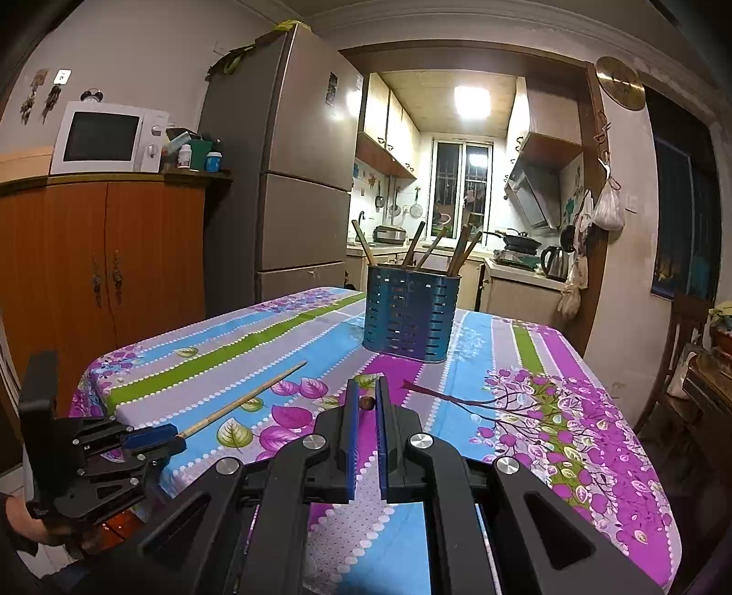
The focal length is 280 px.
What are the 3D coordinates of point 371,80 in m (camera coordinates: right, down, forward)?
(0.041, -1.699, 1.732)

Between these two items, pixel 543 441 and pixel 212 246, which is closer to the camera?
pixel 543 441

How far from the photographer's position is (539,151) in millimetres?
1480

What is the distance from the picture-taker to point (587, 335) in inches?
42.97

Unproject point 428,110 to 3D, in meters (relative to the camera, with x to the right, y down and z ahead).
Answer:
(0.656, -2.001, 2.488)

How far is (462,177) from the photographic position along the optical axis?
3232 mm

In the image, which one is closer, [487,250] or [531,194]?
[531,194]

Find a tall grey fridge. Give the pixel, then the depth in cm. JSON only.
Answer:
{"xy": [292, 182], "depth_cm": 96.6}

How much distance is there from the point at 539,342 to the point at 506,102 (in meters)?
2.500

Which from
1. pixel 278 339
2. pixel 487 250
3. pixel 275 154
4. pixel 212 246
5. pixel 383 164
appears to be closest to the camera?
pixel 278 339

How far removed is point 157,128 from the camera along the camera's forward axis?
0.639 meters

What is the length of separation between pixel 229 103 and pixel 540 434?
1448 mm

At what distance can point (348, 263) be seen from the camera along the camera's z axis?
184.5 cm

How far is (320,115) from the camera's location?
983mm

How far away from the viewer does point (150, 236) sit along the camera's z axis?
28.26 inches

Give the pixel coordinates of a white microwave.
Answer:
(104, 139)

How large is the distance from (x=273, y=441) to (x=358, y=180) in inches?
110.96

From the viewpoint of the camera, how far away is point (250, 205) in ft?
3.000

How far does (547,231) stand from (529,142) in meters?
0.821

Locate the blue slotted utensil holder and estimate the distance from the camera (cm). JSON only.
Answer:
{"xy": [407, 316], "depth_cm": 43.4}

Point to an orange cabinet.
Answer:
(99, 256)
